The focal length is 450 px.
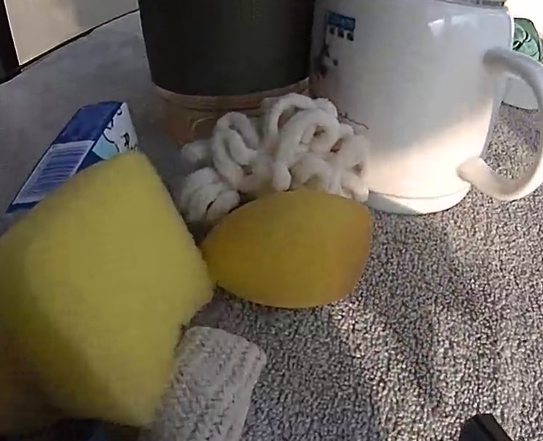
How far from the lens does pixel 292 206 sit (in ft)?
0.46

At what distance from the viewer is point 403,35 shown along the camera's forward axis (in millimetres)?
144

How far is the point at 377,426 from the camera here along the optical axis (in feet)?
0.39

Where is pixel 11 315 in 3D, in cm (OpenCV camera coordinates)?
(-5.3, 1.7, 7.7)

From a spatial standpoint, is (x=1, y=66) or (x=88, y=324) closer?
(x=88, y=324)

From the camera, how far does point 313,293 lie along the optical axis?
136mm

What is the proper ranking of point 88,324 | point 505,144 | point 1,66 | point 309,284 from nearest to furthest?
point 88,324, point 309,284, point 505,144, point 1,66

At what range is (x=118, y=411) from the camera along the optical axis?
0.294 feet

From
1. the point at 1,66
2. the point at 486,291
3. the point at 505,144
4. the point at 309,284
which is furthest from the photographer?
the point at 1,66

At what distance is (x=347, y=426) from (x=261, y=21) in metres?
0.16

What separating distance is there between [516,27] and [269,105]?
29.8cm

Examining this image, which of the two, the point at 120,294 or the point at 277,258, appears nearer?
the point at 120,294

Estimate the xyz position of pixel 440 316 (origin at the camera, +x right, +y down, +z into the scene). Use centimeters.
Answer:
(6.1, 3.3, 14.9)

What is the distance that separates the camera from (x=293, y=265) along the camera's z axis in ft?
0.44

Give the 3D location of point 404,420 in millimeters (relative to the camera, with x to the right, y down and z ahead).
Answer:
(40, 59, 119)

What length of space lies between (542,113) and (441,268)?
74 mm

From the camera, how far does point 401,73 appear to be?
0.15 m

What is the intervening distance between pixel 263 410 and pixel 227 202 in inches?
2.78

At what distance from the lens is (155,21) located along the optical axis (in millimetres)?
183

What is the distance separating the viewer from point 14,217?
0.12m

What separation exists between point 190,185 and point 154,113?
0.475ft

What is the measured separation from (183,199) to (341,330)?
7.1 cm

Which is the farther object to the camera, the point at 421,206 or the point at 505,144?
the point at 505,144
